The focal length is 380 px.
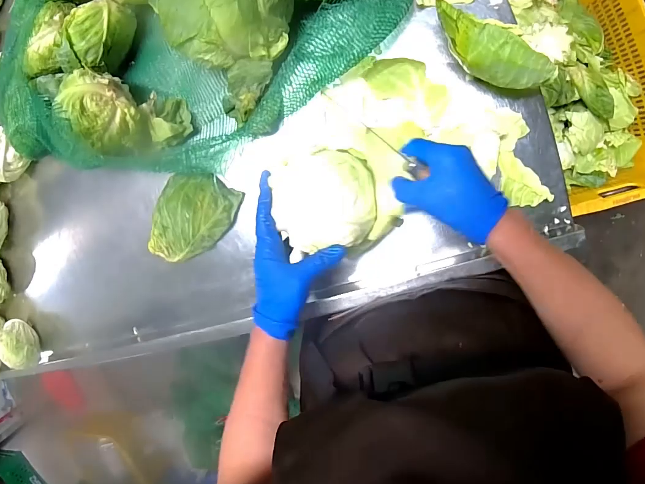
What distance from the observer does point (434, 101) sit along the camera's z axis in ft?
1.438

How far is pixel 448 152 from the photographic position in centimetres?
33.8

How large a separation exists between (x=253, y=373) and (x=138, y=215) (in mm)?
345

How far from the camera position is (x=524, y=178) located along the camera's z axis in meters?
0.431

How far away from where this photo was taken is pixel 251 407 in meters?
0.365

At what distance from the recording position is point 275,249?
0.395m

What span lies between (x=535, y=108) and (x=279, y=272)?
1.248 ft

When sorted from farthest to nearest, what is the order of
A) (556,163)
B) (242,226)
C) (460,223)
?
(242,226), (556,163), (460,223)

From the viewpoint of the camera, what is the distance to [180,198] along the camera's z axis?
489mm

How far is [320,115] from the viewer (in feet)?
1.570

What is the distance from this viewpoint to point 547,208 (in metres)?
0.435

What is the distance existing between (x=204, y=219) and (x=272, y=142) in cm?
13.9

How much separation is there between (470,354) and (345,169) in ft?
0.704

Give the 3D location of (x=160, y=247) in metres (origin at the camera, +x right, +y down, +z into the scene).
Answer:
(-0.235, 0.006, 0.512)

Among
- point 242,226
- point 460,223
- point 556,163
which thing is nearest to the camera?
point 460,223

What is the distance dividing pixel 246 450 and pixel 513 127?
1.595 ft

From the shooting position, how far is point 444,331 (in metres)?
0.342

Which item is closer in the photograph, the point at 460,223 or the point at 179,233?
the point at 460,223

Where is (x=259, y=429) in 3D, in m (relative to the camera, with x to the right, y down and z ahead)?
(-0.070, 0.190, 0.351)

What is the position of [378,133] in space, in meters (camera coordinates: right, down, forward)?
(0.066, -0.134, 0.447)

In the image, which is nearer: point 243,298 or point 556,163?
point 556,163

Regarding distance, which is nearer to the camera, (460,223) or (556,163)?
(460,223)

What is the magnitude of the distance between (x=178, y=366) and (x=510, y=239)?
1.384 meters
